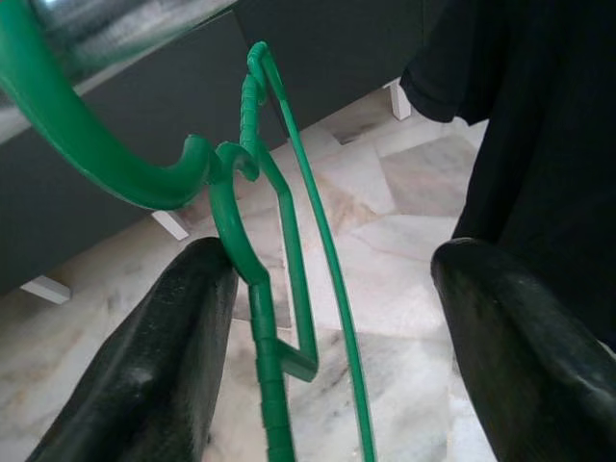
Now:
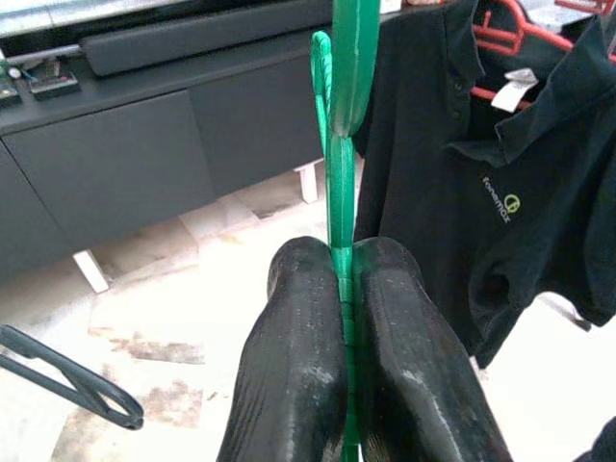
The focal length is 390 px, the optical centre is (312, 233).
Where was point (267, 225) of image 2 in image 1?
[350, 152]
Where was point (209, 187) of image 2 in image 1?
[277, 126]
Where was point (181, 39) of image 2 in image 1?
out of view
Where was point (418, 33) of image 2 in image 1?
out of view
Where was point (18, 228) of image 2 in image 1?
[85, 198]
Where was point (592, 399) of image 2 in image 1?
out of view
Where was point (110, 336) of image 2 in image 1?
hidden
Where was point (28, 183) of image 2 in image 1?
hidden
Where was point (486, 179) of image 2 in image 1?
out of view
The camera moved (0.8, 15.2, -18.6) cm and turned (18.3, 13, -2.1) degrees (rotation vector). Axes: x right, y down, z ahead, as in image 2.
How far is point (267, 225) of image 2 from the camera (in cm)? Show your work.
Same point in image 1: (350, 152)
Lens distortion: small
With the camera's turn undone = (350, 152) rotated by (-18.3, -13, 2.1) degrees = (261, 278)
Shift in y = 278 − 225 = 53 px
Pixels from centre = 278 − 233 = 45 px
Depth = (focal length × move down − pixels from centre × move ahead) ÷ shift = (390 × 15.2 − 45 × (-18.6)) ÷ 53 = (5928 − (-837)) ÷ 53 = 6765 ÷ 53 = 127.6 cm
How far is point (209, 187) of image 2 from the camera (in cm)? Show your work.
Same point in image 1: (277, 126)
Lens distortion: small
With the camera's turn undone = (277, 126) rotated by (-18.3, -13, 2.1) degrees = (188, 249)
Shift in y = 249 − 187 = 62 px
Pixels from centre = 249 − 233 = 16 px
Depth = (focal length × move down − pixels from centre × move ahead) ÷ shift = (390 × 15.2 − 16 × (-18.6)) ÷ 62 = (5928 − (-297.6)) ÷ 62 = 6225.6 ÷ 62 = 100.4 cm
